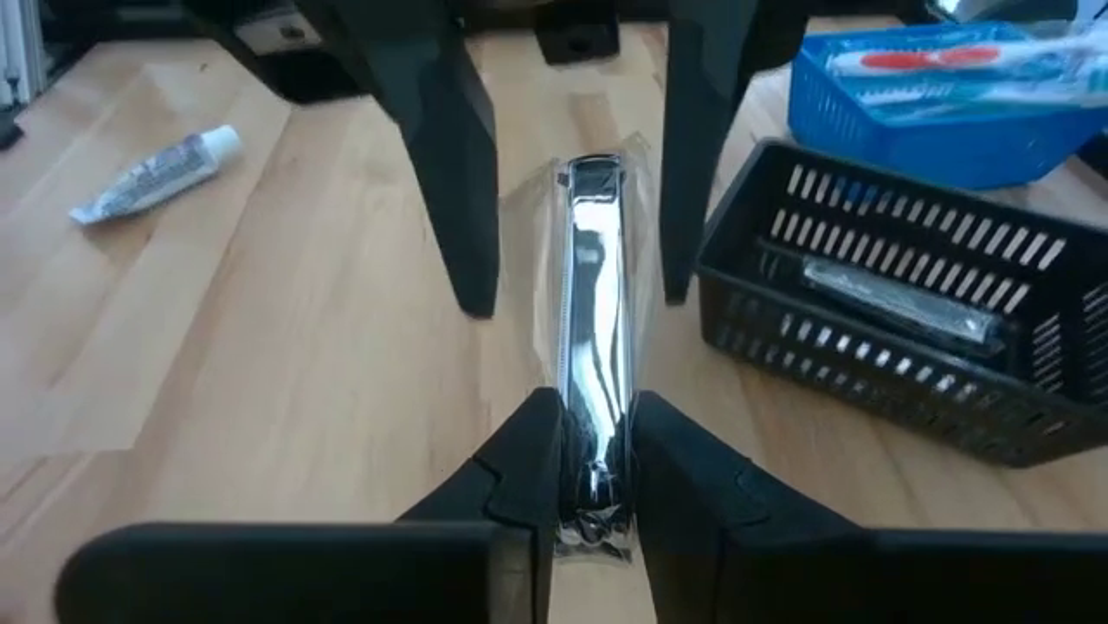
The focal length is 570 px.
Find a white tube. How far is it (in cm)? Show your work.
Location: (186, 163)
Opposite edges: (79, 221), (237, 136)
Size in pixels = sqrt((237 - 79)^2 + (221 - 136)^2) = 179 px
Real size ≈ 9.7 cm
Distance = focal length * real size / size in pixels = 570 * 9.7 / 179 = 30.9 cm
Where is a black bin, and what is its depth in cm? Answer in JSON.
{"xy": [1006, 397], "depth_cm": 18.4}
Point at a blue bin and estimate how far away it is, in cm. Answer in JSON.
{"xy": [991, 149], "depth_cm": 32.1}
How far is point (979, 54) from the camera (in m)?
0.31
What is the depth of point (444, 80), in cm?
11.3
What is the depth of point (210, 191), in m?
0.34
